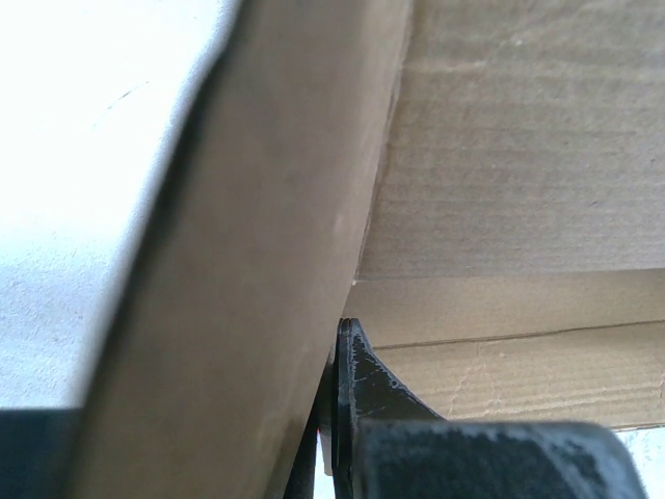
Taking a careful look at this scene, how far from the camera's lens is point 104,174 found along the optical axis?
0.615ft

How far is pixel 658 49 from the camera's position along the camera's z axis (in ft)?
0.235

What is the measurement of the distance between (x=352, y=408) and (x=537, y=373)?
134mm

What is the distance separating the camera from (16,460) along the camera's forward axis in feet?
0.105

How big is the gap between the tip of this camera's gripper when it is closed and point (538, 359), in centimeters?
9.7

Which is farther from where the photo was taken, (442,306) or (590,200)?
(442,306)

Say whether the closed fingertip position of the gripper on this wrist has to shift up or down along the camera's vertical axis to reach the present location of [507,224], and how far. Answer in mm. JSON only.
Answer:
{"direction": "up", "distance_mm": 31}

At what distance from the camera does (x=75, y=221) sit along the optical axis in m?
0.185

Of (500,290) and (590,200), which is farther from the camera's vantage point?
(500,290)

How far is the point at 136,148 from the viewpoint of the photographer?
19.2 centimetres

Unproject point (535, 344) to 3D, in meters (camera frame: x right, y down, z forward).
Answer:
(0.090, 0.042, 0.190)

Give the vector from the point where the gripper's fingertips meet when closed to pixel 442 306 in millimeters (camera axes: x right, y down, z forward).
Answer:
(45, -2, 37)

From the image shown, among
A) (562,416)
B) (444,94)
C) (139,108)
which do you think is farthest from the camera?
(139,108)

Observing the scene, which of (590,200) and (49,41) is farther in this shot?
(49,41)

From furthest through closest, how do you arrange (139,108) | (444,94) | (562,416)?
(139,108) → (562,416) → (444,94)

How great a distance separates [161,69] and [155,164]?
4.1 centimetres

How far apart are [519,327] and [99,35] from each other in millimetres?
215

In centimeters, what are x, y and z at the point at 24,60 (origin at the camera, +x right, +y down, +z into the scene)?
(-11.7, -7.2, 17.7)

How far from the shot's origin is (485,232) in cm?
8.9

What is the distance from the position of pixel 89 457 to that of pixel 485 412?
0.542 ft

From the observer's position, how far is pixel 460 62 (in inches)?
2.77

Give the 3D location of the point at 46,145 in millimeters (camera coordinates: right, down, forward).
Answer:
(-111, -41, 180)

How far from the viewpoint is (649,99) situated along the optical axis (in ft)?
0.249

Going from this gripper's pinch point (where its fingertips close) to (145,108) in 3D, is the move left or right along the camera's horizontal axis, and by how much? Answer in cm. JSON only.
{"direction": "left", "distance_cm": 7.9}

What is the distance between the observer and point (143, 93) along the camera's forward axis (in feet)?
0.629

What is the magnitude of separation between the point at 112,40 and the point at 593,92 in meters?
0.185

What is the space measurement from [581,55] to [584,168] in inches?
0.84
